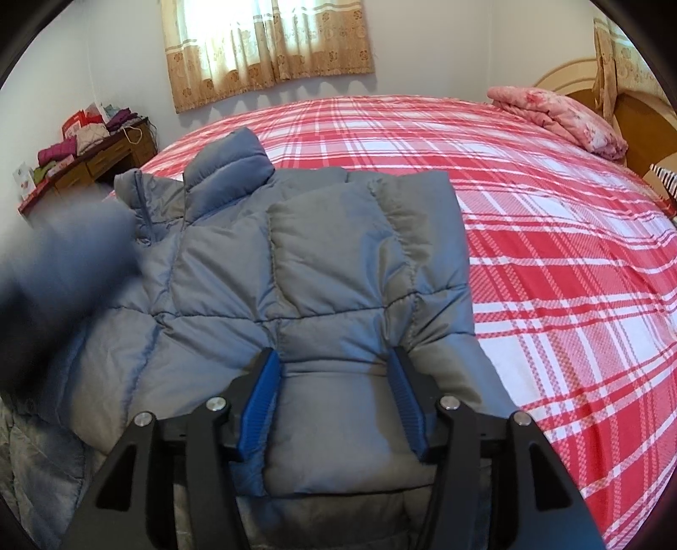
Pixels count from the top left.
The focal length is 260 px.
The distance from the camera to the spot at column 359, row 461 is 7.8 cm.
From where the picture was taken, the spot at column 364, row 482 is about 7.3 cm away.
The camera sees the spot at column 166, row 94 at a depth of 129.9 cm.
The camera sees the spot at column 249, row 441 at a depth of 6.5 cm.
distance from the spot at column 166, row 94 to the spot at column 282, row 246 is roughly 229.2 cm
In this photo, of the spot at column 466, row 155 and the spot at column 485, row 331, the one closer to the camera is the spot at column 485, row 331.
